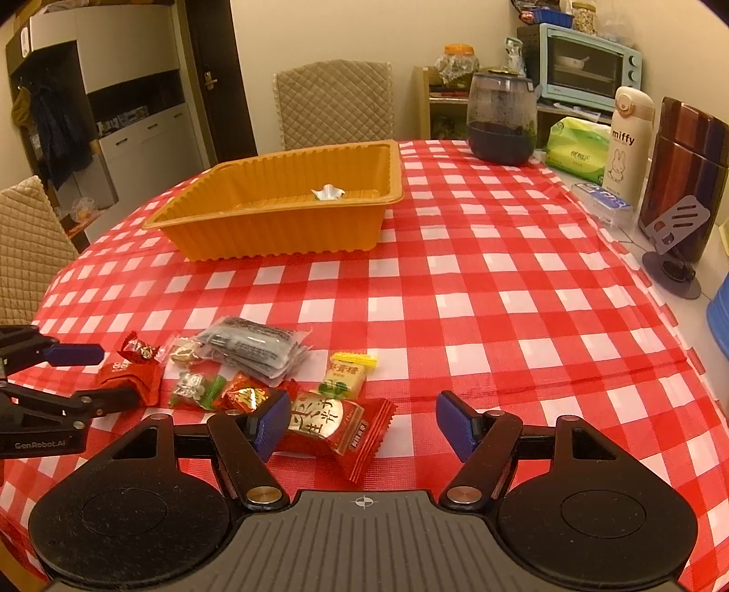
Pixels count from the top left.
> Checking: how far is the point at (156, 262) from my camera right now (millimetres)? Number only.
368
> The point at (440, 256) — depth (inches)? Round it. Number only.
12
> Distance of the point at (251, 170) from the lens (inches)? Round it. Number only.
17
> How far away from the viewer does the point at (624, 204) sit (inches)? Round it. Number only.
13
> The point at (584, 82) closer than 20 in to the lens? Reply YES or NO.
NO
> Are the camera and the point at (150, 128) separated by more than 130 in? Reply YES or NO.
NO
